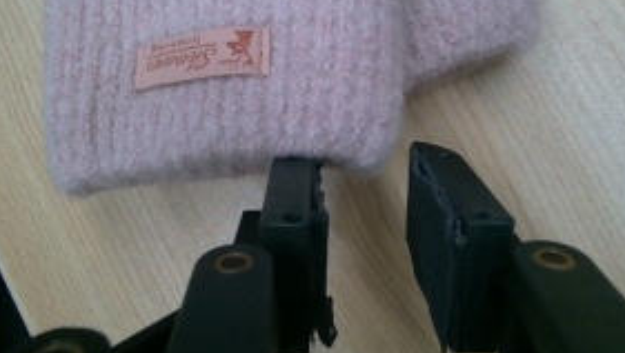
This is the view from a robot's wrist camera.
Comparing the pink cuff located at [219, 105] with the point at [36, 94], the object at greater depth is the point at [36, 94].
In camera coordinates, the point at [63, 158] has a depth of 109 millimeters.
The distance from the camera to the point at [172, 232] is 135 millimeters.
